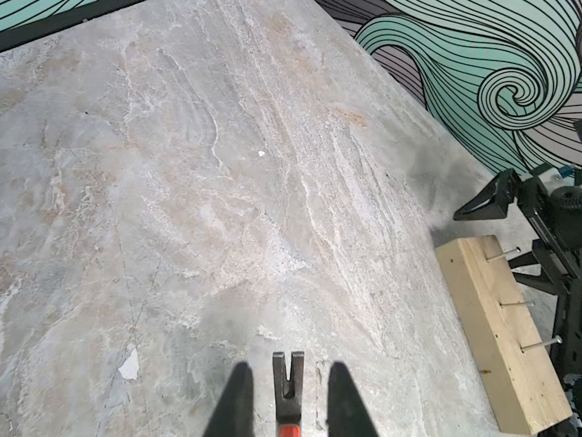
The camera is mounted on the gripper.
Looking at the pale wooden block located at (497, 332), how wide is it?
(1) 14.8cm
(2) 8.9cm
2
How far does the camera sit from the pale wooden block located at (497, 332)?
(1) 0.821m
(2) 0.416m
2
